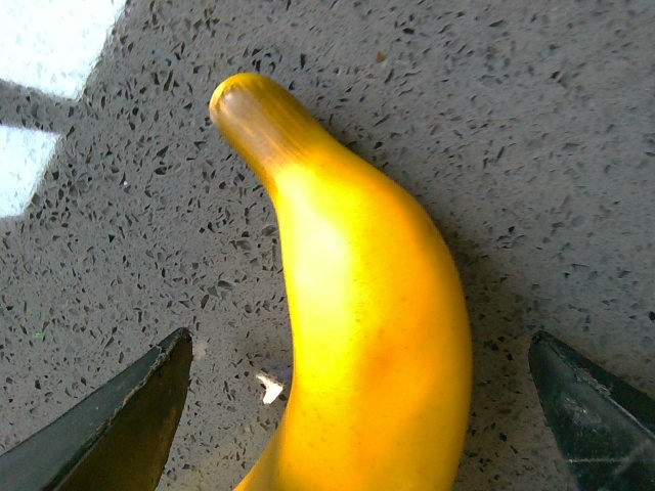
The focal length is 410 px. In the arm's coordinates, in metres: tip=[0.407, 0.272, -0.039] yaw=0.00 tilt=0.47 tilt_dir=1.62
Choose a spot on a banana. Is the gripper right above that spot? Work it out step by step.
Banana: pixel (376, 416)
Where the gripper would land: (359, 341)
Offset right in the picture ≈ 0.001 m
Offset up in the picture ≈ -0.009 m
Picture right, in the arm's axes = (cos(yaw), sin(yaw)) = (cos(0.00), sin(0.00)) = (1.000, 0.000)
Picture up, in the arm's axes = (-sin(yaw), cos(yaw)) = (0.000, 1.000)
Move = offset right × picture right + offset up × picture up = 0.001 × (1.000, 0.000) + (-0.009) × (0.000, 1.000) = (0.001, -0.009) m
Target = tip + move = (0.407, 0.272) + (0.001, -0.009) = (0.408, 0.263) m
Distance to move = √(0.001² + (-0.009)²) = 0.009 m
Lined up (within 0.02 m)? 0.009 < 0.02, so yes
